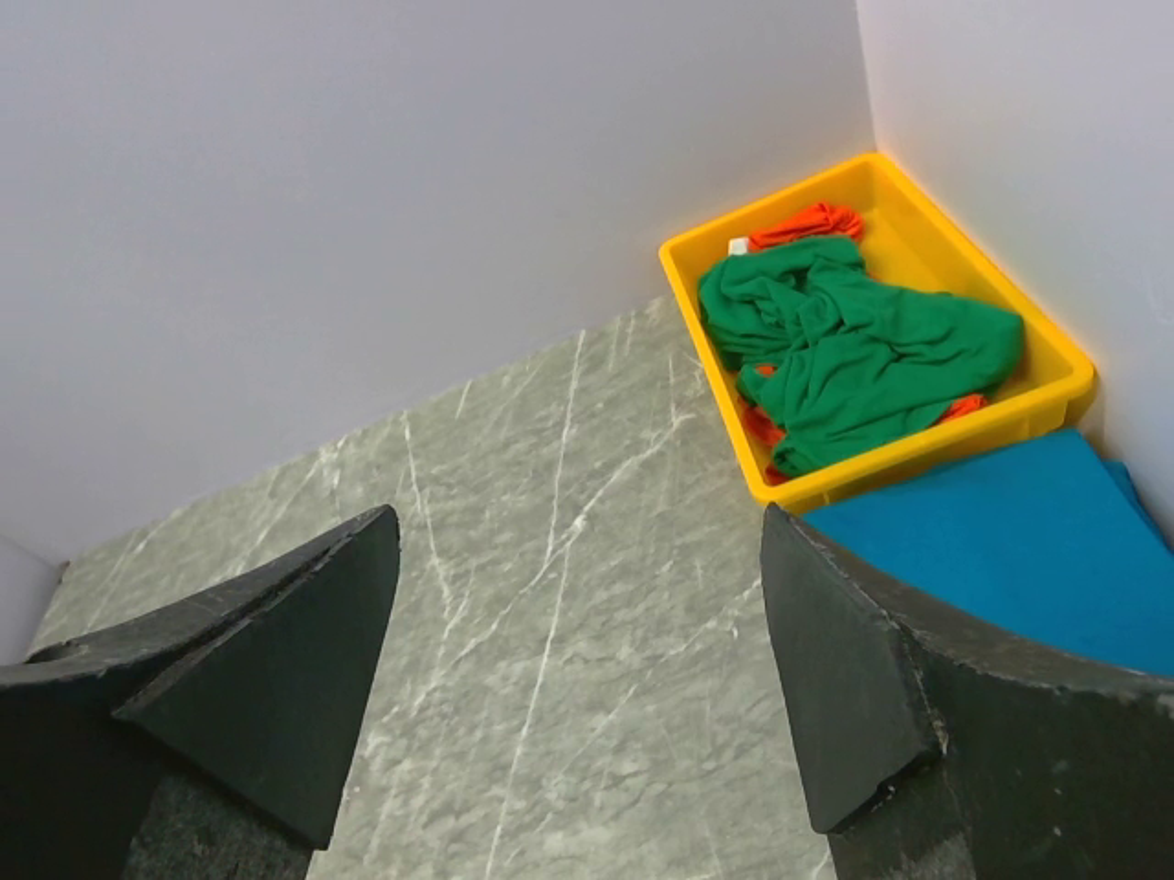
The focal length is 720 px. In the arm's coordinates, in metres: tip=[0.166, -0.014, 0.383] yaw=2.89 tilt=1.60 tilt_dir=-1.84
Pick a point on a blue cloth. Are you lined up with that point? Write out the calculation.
Blue cloth: pixel (1024, 532)
Where the gripper would land if lowered straight down: (859, 874)
Error right in the image ≈ 0.152 m
Error up in the image ≈ 0.184 m
Image right, in the arm's axes = (cos(yaw), sin(yaw)) = (cos(2.89), sin(2.89)) = (-0.969, 0.249)
Image up, in the arm's axes = (-sin(yaw), cos(yaw)) = (-0.249, -0.969)
Move = error right × image right + error up × image up = 0.152 × (-0.969, 0.249) + 0.184 × (-0.249, -0.969) = (-0.193, -0.140) m
Target = tip + move = (0.166, -0.014) + (-0.193, -0.140) = (-0.027, -0.154) m
Length of the move = √((-0.193)² + (-0.140)²) = 0.238 m
Lined up (within 0.02 m)? 0.238 ≥ 0.02, so no
